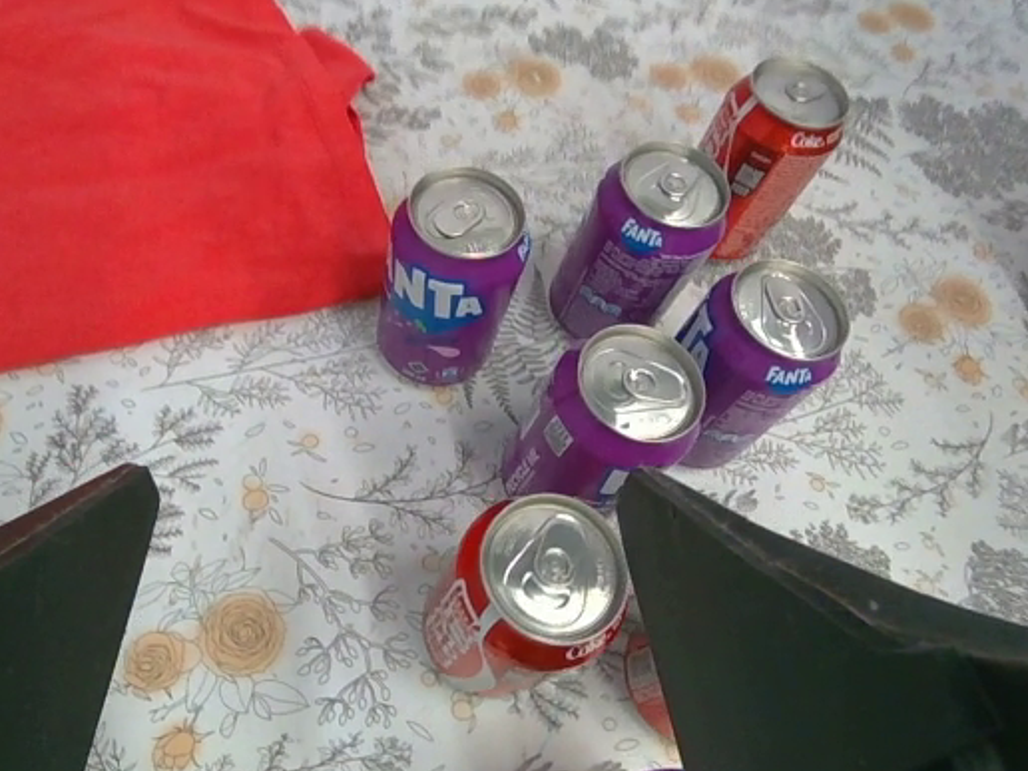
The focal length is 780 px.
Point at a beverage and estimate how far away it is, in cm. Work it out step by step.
Position in the image: (777, 126)
Edges: (714, 120), (802, 188)
Size in pixels = √((802 - 714)² + (188 - 120)²) = 111 px
Actual size ≈ 6.2 cm
Depth = focal length · actual size / size in pixels = 780 · 6.2 / 111 = 43.6 cm
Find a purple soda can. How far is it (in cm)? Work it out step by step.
Position in the image: (768, 331)
Edges: (700, 307), (788, 410)
Size in pixels = √((788 - 700)² + (410 - 307)²) = 135 px
Actual size ≈ 6.2 cm
Depth = focal length · actual size / size in pixels = 780 · 6.2 / 135 = 35.8 cm
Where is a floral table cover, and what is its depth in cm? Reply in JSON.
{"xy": [281, 718], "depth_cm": 34.7}
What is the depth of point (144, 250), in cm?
44.3
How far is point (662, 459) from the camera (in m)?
0.31
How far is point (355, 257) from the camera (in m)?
0.45
